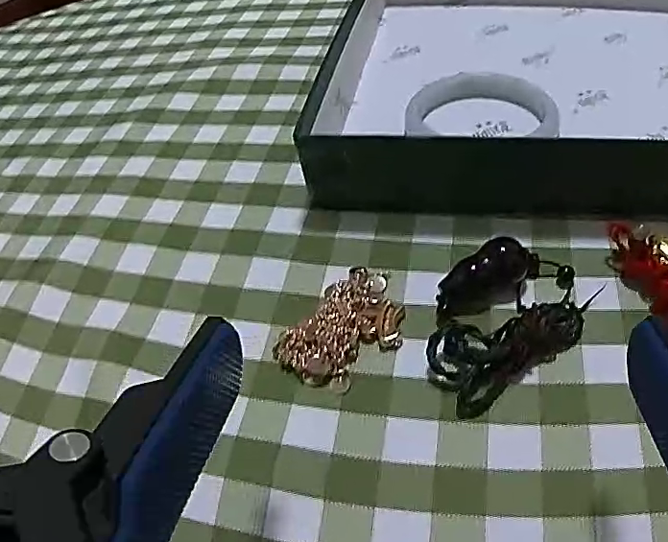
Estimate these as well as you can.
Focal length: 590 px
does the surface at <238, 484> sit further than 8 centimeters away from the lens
yes

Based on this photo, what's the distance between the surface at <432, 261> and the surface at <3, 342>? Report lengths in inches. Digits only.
6.7

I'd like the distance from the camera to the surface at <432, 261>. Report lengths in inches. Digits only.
8.2

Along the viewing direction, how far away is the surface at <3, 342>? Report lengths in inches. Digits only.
8.1

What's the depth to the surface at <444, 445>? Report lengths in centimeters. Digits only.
16.0

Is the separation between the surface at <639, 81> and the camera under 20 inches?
yes

